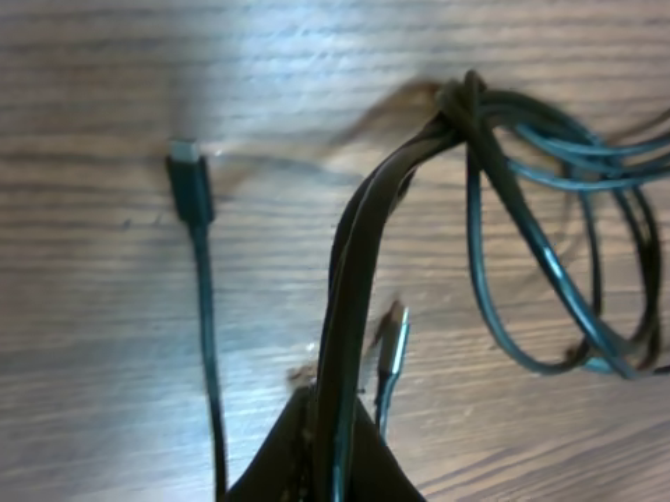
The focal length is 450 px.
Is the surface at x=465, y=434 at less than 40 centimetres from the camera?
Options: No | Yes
Yes
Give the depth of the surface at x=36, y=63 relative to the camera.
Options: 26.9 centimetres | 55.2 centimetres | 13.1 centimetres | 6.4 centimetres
13.1 centimetres
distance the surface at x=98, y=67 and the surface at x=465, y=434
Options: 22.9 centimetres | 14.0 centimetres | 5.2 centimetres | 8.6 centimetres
22.9 centimetres
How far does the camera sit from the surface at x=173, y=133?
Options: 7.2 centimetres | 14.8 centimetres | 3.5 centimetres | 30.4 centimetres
14.8 centimetres
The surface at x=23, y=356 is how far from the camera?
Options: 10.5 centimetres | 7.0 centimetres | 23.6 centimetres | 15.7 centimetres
15.7 centimetres
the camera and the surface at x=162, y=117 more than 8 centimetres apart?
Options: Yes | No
Yes
